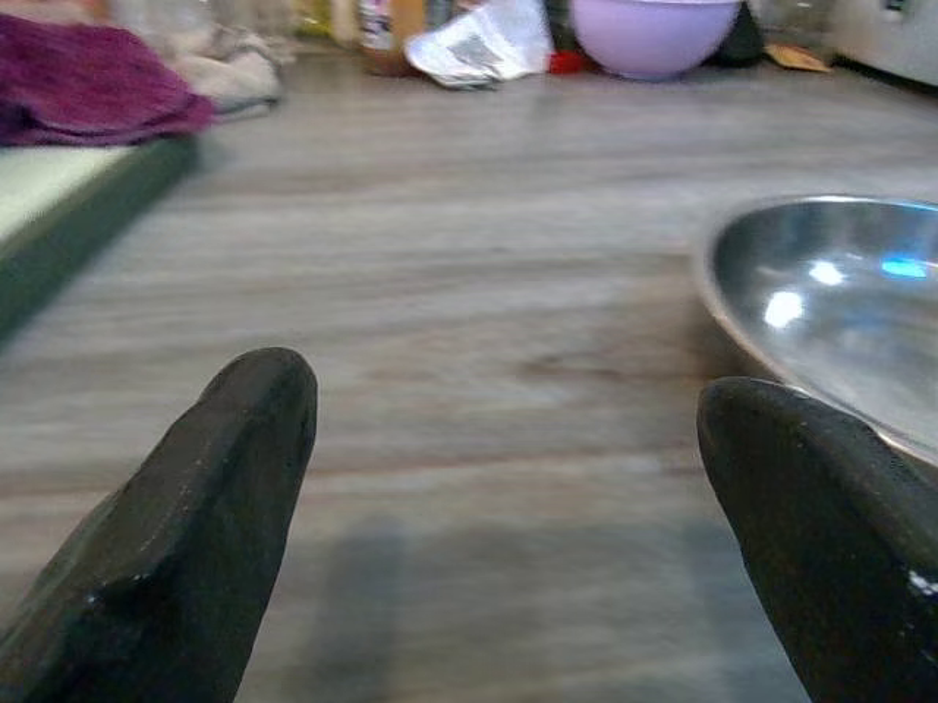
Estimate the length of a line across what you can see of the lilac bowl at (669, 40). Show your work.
Actual size ≈ 11.6 cm
Edges: (579, 40), (721, 40)
Apparent size = 721 − 579 = 142 px
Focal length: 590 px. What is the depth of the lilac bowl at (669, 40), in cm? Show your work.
Distance = focal length × actual size ÷ apparent size = 590 × 11.6 ÷ 142 = 48.2 cm
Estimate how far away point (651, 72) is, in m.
0.495
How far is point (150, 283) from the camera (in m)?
0.223
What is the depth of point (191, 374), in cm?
18.1
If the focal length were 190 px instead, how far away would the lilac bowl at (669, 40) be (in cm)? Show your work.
Distance = focal length × actual size ÷ apparent size = 190 × 11.6 ÷ 142 = 15.5 cm
